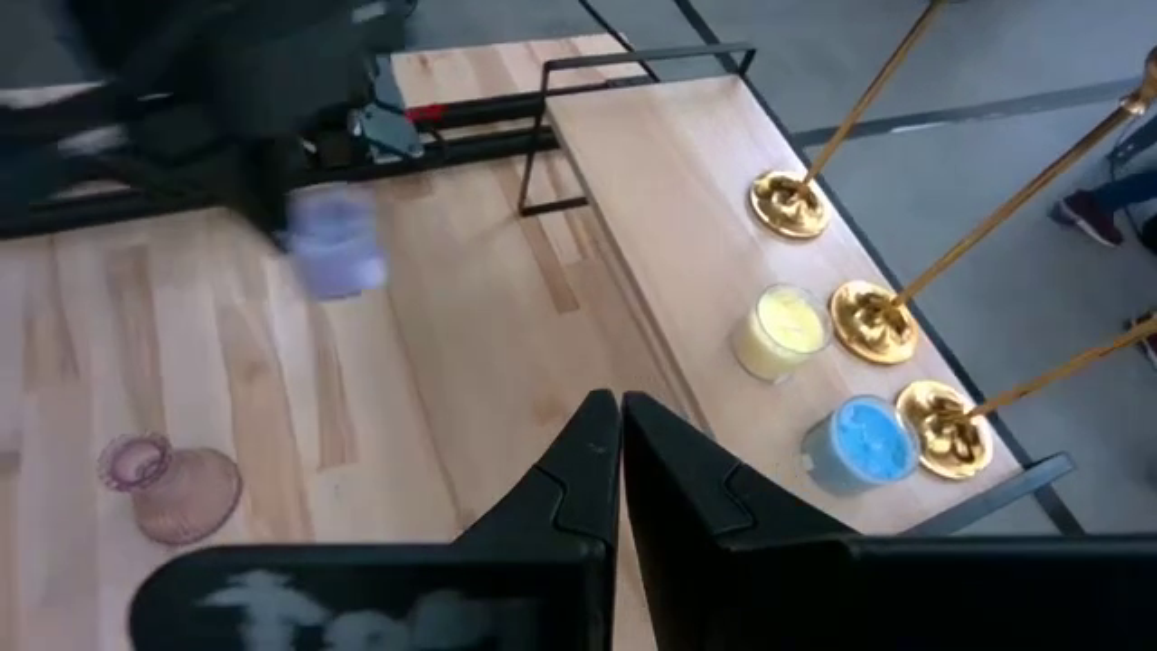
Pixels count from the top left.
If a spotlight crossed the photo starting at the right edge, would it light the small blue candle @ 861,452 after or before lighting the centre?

before

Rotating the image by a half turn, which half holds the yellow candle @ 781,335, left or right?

left

